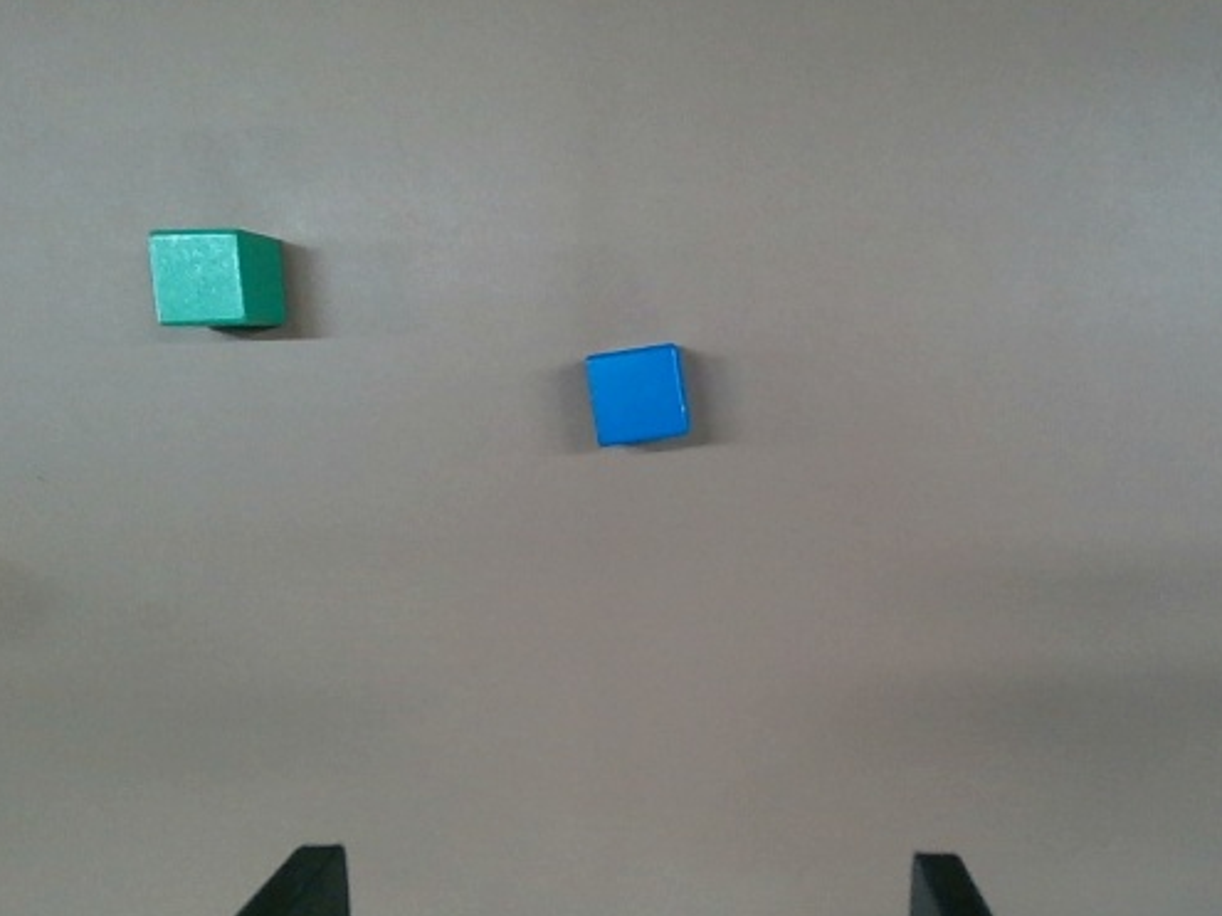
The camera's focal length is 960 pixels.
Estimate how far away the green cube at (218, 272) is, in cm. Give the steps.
Physical size ≈ 5.2 cm
Edge pixels: (218, 230), (218, 329)
Size in pixels = 329 - 230 = 99 px
Distance from the camera = focal length · physical size / size in pixels = 960 · 5.2 / 99 = 50.4 cm
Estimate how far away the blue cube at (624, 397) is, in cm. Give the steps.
Physical size ≈ 5.4 cm
Edge pixels: (590, 402), (688, 389)
Size in pixels = √((688 - 590)² + (402 - 389)²) = 99 px
Distance from the camera = focal length · physical size / size in pixels = 960 · 5.4 / 99 = 52.4 cm
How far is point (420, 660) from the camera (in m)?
0.591
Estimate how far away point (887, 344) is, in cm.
55.6
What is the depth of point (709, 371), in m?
0.560
